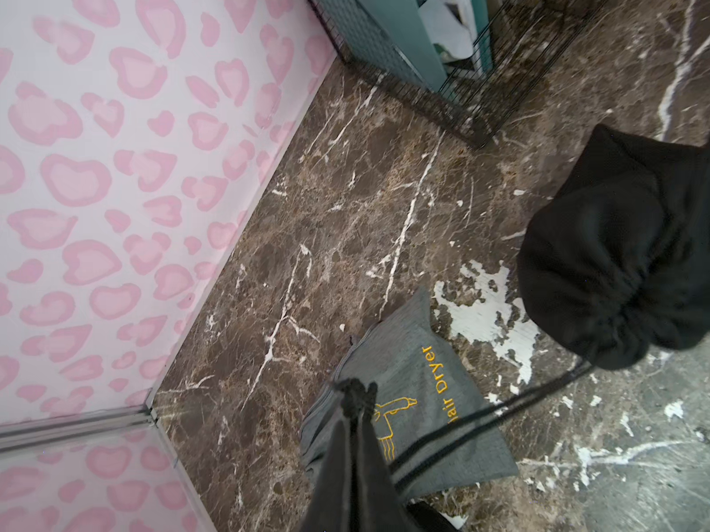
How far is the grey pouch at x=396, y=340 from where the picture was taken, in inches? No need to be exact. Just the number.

13

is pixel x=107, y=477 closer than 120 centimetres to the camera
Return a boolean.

true

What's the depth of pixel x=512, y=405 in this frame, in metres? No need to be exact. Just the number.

0.33

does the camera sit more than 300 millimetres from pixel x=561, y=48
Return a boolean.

true

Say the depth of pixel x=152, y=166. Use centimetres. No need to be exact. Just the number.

46

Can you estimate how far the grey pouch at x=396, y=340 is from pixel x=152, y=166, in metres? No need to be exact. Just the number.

0.44

